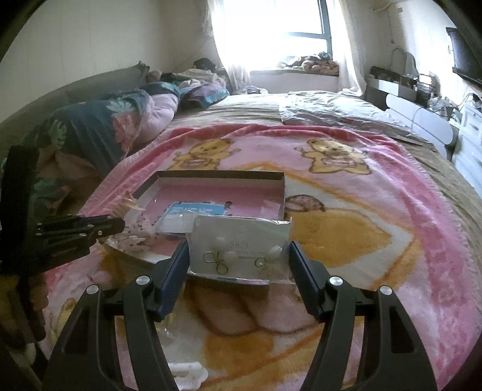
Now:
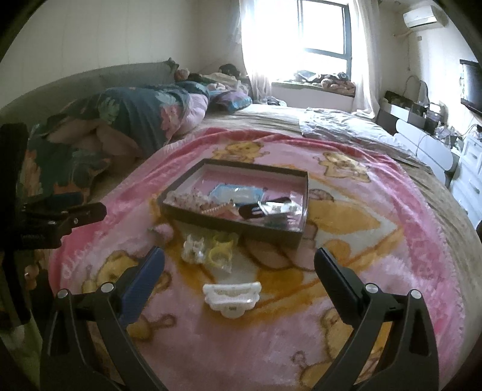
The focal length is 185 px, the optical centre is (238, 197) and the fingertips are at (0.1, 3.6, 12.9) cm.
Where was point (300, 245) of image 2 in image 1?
[271, 294]
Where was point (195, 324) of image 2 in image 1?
out of view
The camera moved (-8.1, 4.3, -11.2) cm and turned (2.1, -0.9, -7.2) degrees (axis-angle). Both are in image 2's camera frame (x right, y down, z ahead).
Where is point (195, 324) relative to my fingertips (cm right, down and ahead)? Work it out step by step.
In image 1: out of view, so can't triangulate
Estimated depth ~ 19.4 cm
Right of the camera ~ -5.6 cm
Down from the camera ~ 16.4 cm
From the fingertips = (right, down, depth) - fingertips = (-5.6, 16.4, 19.4) - (0.1, 3.6, 12.9) = (-5.7, 12.8, 6.5) cm
Is that point where the fingertips would close? no
